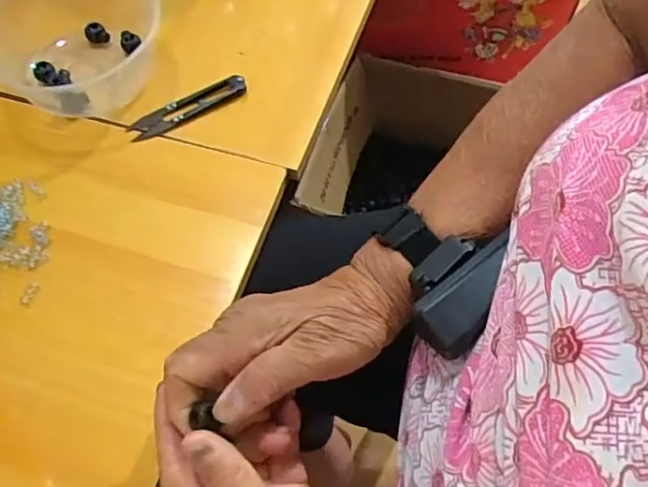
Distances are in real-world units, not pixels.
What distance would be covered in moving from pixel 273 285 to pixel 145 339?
9.5 cm

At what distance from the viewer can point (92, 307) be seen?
15.47 inches

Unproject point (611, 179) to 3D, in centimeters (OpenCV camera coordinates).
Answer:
(9.6, -2.1, 18.8)

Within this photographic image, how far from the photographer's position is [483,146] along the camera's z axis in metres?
0.309

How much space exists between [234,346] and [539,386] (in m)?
0.145

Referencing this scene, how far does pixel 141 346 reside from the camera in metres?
0.379

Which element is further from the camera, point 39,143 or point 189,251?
point 39,143

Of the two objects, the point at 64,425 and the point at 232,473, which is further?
the point at 64,425

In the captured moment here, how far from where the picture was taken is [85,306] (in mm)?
393

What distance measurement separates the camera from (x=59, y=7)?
0.500 m

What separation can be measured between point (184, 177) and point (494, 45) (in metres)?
0.656

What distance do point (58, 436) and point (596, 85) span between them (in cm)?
37.0

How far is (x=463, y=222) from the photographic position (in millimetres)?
305

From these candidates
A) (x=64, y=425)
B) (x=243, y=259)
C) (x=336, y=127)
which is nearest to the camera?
(x=64, y=425)

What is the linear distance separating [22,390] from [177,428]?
0.467 feet

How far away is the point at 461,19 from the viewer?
86.0 cm

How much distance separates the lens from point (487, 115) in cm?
31.4

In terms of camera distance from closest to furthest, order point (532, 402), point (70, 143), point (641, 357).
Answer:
point (641, 357) < point (532, 402) < point (70, 143)

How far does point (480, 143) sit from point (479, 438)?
154 millimetres

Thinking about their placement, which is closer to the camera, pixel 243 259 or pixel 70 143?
pixel 243 259

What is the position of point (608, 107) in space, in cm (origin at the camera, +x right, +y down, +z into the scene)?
(10.8, -5.2, 21.5)

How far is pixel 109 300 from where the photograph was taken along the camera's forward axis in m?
0.395

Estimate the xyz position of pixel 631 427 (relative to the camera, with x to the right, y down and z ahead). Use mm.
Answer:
(93, 56, 172)
